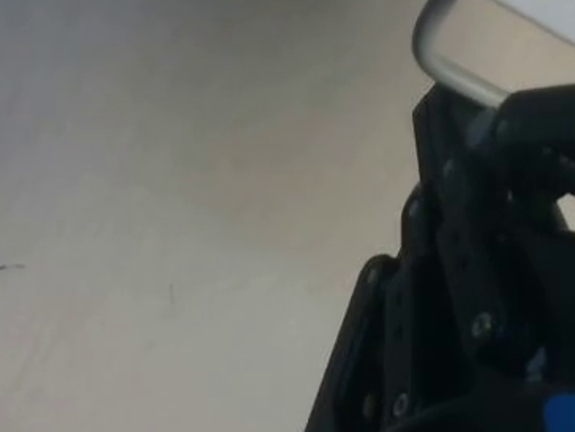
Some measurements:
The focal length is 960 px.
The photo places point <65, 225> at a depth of 47.3 centimeters.
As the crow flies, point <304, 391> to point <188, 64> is 19.2 centimeters.
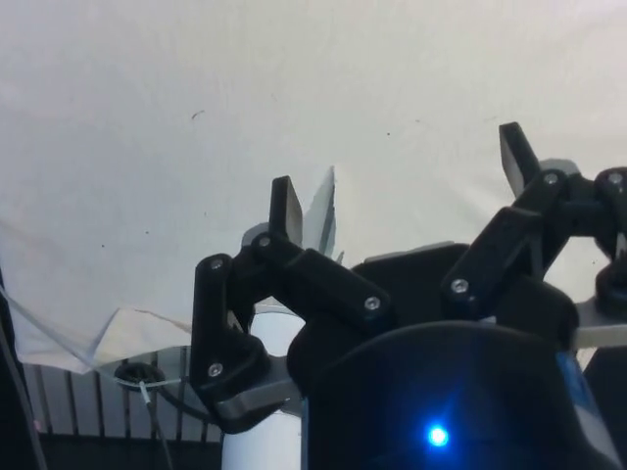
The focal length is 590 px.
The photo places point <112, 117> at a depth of 61.1 centimeters.
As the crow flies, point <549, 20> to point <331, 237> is 31.9 centimeters.
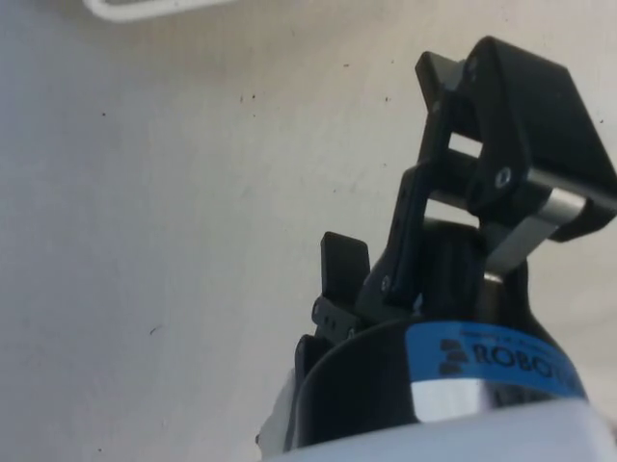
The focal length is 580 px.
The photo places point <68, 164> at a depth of 51.8 centimeters.
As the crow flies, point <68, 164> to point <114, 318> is 16.3 centimeters.
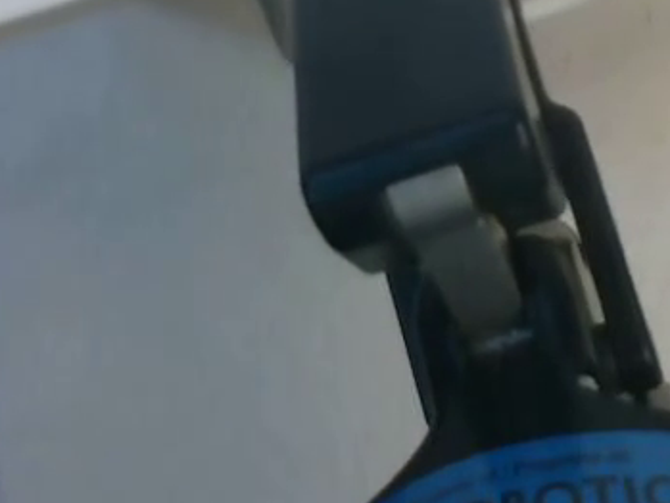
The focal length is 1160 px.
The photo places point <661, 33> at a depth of 50.8 centimeters.
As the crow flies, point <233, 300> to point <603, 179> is 19.1 centimeters.
